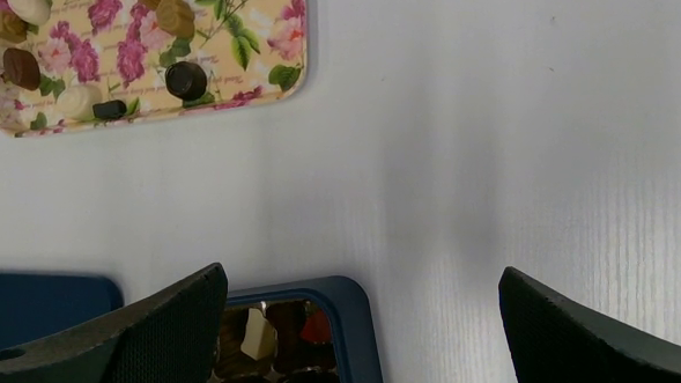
Operator: How far apart sideways are the gripper tips and the tray at (102, 38), and in what direction in centimetres? A rough figure will do.
Robot: left 21
Operator: Which is closer to your fingertips, the brown chocolate at (19, 63) or the small dark chocolate at (186, 80)?
Robot: small dark chocolate
Operator: Distance the end effector must still advance to draw level with the tray at (102, 38) in centimetres? A rough figure will do.
Robot: 26
